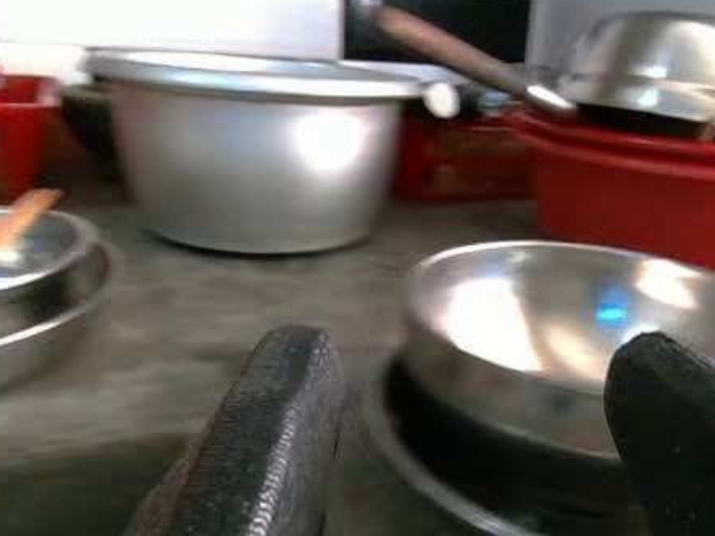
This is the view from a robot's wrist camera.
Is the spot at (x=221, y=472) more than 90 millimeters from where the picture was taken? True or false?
False
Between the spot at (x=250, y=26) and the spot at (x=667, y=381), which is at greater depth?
Farther: the spot at (x=250, y=26)
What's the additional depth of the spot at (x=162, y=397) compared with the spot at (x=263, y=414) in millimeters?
By about 222 millimeters.
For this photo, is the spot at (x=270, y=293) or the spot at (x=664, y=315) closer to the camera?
The spot at (x=664, y=315), by the look of it.
